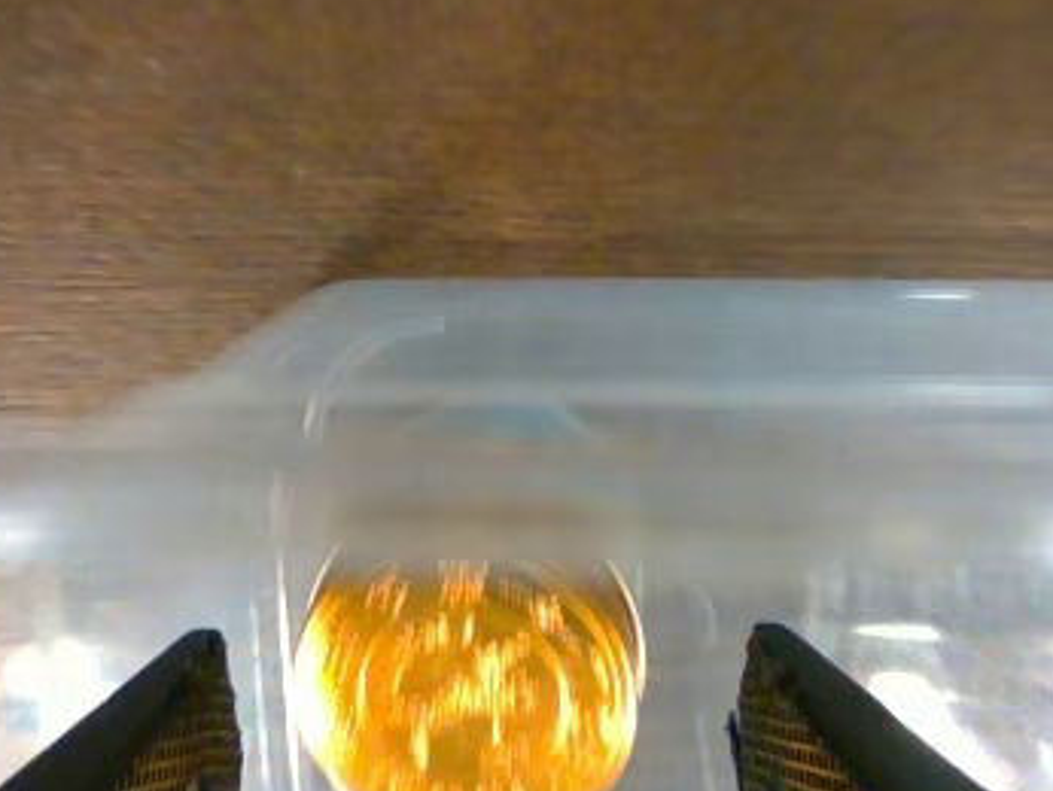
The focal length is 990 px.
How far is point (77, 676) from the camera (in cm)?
18.1
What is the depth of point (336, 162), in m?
0.154
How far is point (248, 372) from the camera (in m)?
0.163
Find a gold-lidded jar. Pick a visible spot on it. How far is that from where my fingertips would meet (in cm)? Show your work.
Where the fingertips would meet: at (485, 680), depth ≈ 9.5 cm
Gold-lidded jar: at (470, 658), depth ≈ 10.8 cm
Forward = object depth - fingertip depth = 10.8 - 9.5 = 1.3 cm
Right of the fingertips ≈ -0.2 cm
Down from the fingertips ≈ 0.2 cm
Straight-line distance = √(forward² + right² + down²) = √(1.3² + (-0.2)² + 0.2²) = 1.3 cm
